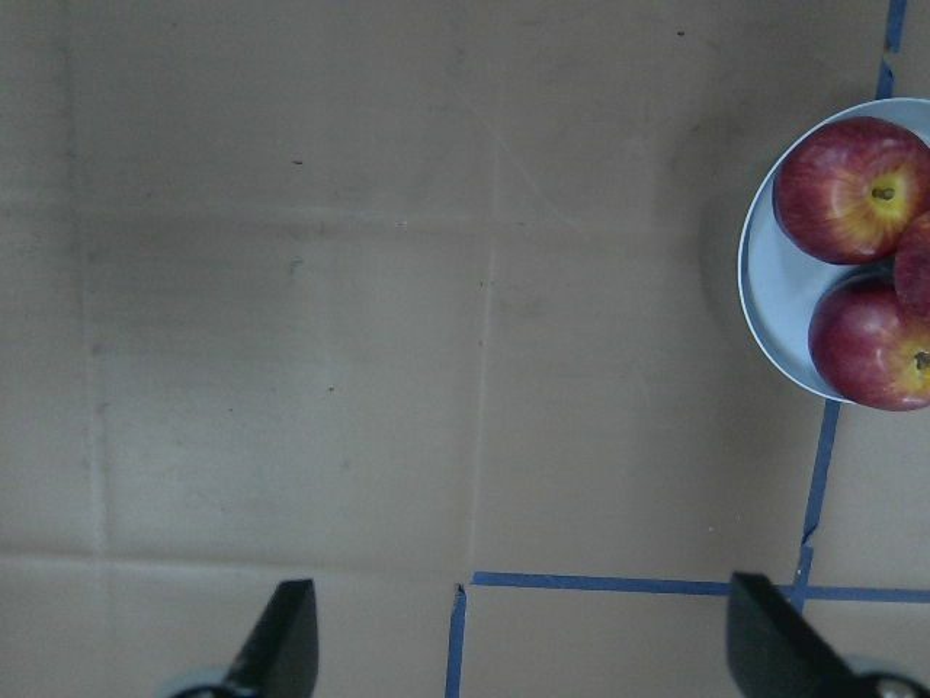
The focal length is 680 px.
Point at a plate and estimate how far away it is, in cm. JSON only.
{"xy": [782, 282], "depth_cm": 42.0}
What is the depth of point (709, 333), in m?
0.430
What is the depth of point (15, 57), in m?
0.390
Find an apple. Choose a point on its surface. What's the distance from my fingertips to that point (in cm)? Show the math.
Where the fingertips would meet: at (517, 592), depth ~ 16.0 cm
Apple: at (850, 188), depth ~ 34.4 cm
Forward = object depth - fingertip depth = 34.4 - 16.0 = 18.4 cm
Right of the fingertips ~ 18.4 cm
Down from the fingertips ~ -14.0 cm
Total distance = sqrt(forward**2 + right**2 + down**2) = sqrt(18.4**2 + 18.4**2 + (-14.0)**2) = 29.5 cm
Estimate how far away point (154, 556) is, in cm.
45.0
